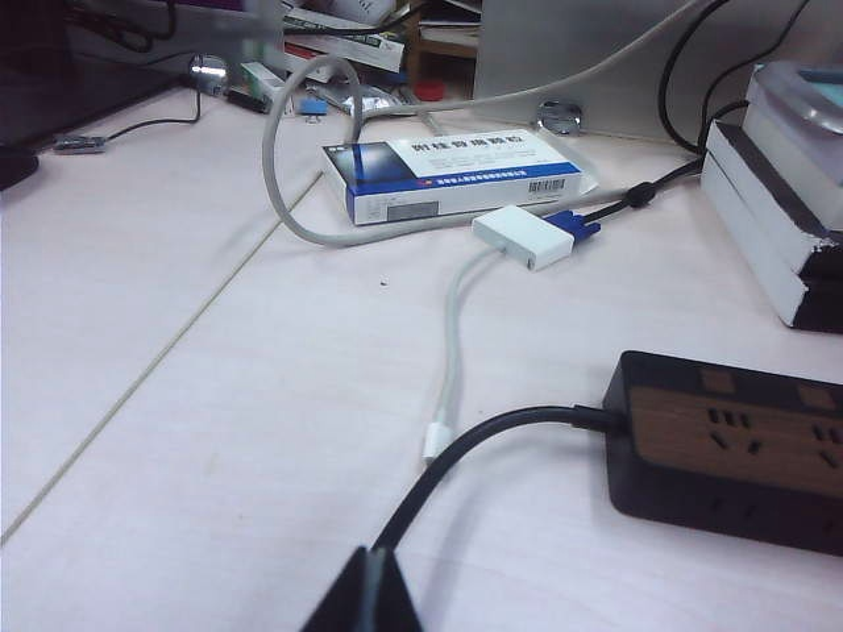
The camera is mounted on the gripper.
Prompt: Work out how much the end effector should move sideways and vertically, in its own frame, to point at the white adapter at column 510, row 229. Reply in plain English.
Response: To center the white adapter at column 510, row 229 on the tool axis, the gripper moves 5.9 cm right and 6.5 cm down.

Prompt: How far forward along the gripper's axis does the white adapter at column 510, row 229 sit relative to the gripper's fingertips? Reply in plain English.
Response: The approach depth from the fingertips to the white adapter at column 510, row 229 is about 32.1 cm.

